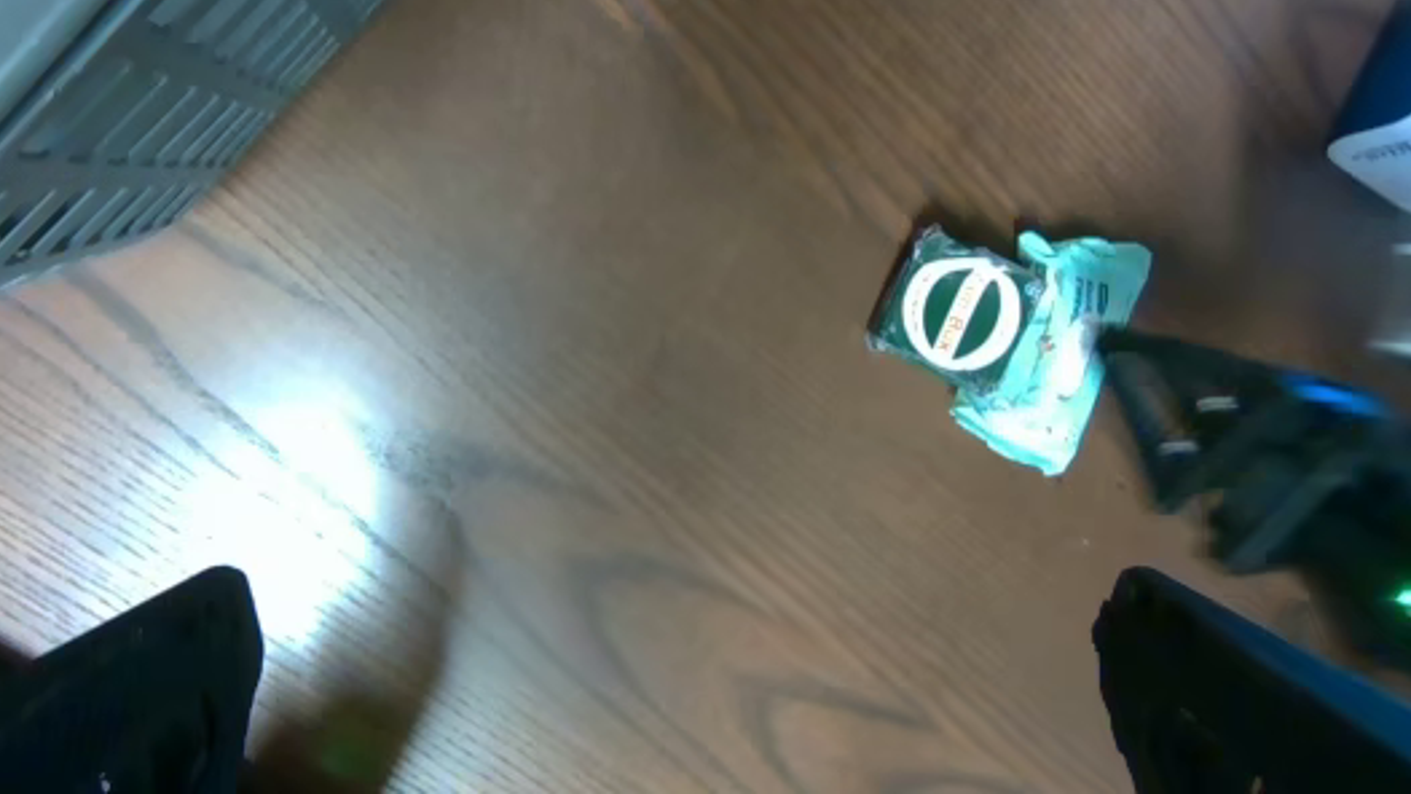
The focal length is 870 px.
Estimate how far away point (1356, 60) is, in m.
0.48
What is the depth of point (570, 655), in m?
0.42
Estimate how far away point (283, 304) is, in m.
0.38
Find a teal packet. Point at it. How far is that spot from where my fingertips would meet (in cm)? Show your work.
Where the fingertips would meet: at (662, 621), depth ≈ 9.5 cm
Teal packet: at (1026, 417), depth ≈ 42.3 cm
Forward = object depth - fingertip depth = 42.3 - 9.5 = 32.8 cm
Right of the fingertips ≈ 17.4 cm
Down from the fingertips ≈ 1.7 cm
Total distance = √(forward² + right² + down²) = √(32.8² + 17.4² + 1.7²) = 37.2 cm
